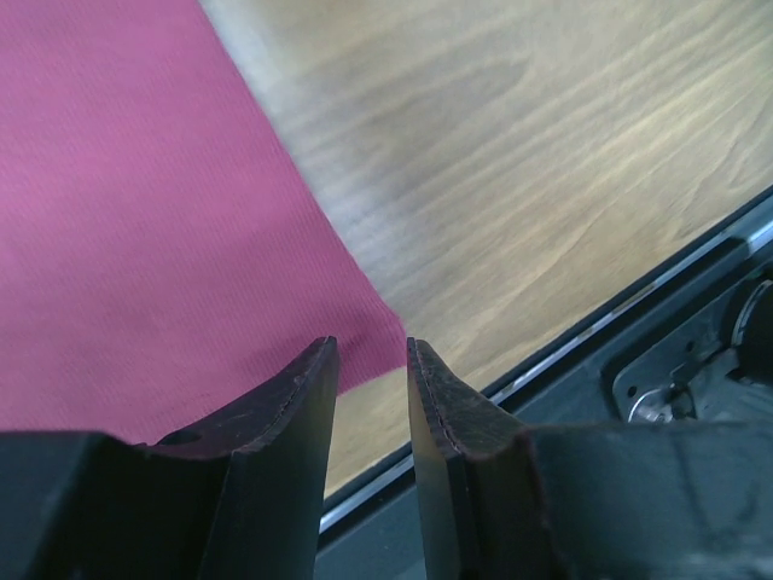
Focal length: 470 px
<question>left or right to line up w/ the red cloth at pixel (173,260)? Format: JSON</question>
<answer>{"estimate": "left"}</answer>
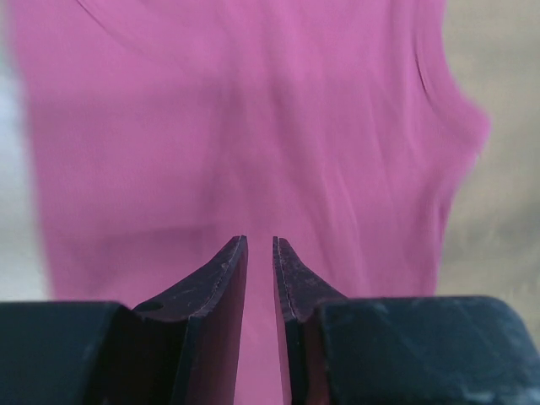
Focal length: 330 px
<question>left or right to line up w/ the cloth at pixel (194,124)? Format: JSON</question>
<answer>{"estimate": "left"}</answer>
